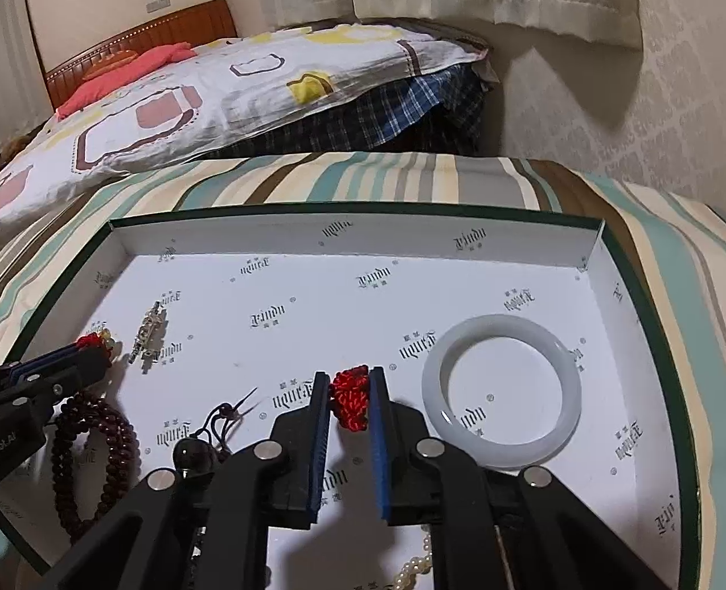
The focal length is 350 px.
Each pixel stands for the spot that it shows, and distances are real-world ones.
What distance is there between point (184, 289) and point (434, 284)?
5.85 inches

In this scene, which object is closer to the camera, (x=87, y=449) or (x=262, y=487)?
(x=262, y=487)

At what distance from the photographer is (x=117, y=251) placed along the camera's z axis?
0.22 meters

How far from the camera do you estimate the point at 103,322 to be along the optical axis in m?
0.18

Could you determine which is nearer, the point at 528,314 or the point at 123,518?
the point at 123,518

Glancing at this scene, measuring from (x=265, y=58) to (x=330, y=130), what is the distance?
0.25 meters

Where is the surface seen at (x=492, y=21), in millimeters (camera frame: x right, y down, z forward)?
(297, -608, 559)

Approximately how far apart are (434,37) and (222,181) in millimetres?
738

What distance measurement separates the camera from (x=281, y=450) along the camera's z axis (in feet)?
0.23

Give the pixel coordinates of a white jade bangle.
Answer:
(504, 391)

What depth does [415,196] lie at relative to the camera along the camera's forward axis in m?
0.23

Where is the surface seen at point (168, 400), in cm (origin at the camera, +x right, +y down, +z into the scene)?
(-9.3, 5.1, 14.4)

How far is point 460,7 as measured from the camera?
54.8 centimetres

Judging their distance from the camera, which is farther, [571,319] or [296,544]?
[571,319]

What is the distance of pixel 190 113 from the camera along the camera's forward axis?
0.51 m

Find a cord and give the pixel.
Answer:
(225, 410)

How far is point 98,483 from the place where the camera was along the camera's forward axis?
111 millimetres

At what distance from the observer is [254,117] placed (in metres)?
0.53

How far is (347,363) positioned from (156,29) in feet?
8.84
